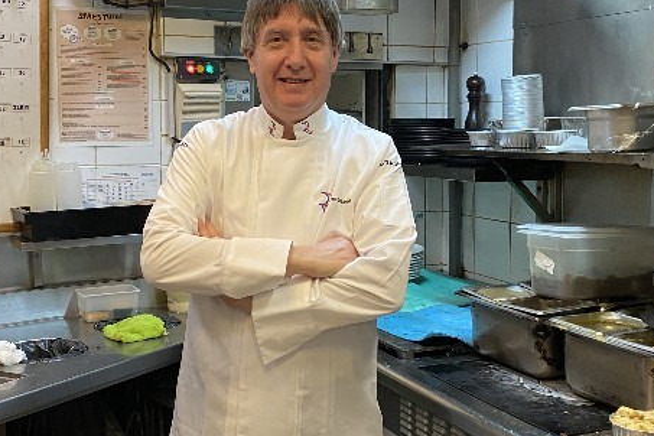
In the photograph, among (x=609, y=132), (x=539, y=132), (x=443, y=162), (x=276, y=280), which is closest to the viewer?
(x=276, y=280)

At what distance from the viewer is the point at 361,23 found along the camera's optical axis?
3329 millimetres

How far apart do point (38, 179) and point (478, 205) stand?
161 centimetres

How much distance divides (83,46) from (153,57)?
24cm

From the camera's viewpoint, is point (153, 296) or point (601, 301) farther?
point (153, 296)

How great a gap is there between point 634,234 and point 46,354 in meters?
1.60

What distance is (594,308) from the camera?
6.84ft

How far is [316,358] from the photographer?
162 cm

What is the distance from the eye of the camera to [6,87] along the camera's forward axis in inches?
108

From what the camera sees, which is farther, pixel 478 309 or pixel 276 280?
pixel 478 309

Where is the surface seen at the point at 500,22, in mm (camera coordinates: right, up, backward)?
(637, 719, -3181)

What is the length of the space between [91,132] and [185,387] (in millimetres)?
1422

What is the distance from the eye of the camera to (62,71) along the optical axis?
2.83 meters

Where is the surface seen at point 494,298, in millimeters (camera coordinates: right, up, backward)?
(433, -207, -2216)

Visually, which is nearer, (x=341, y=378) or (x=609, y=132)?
(x=341, y=378)

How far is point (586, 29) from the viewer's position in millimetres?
2720

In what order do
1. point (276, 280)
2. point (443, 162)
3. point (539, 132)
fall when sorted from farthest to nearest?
1. point (443, 162)
2. point (539, 132)
3. point (276, 280)

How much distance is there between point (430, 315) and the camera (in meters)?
2.70

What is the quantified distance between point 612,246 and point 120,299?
1.53 metres

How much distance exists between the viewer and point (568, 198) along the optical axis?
281 centimetres

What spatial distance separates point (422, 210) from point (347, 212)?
1830 millimetres

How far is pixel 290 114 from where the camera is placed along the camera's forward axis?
67.4 inches

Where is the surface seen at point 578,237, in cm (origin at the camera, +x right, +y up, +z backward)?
(62, -5, -213)
